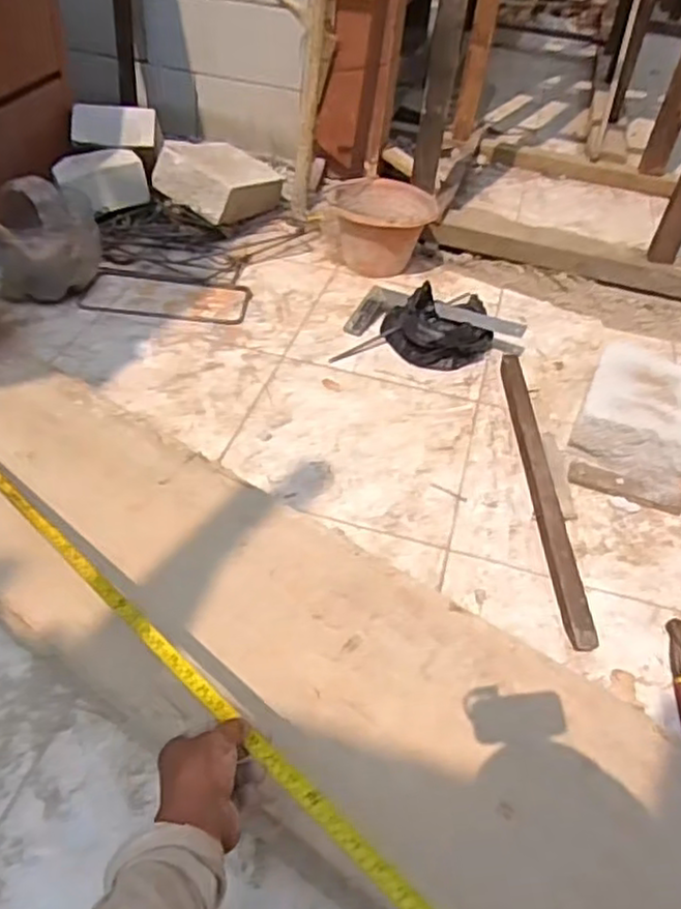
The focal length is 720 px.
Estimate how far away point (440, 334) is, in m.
1.44
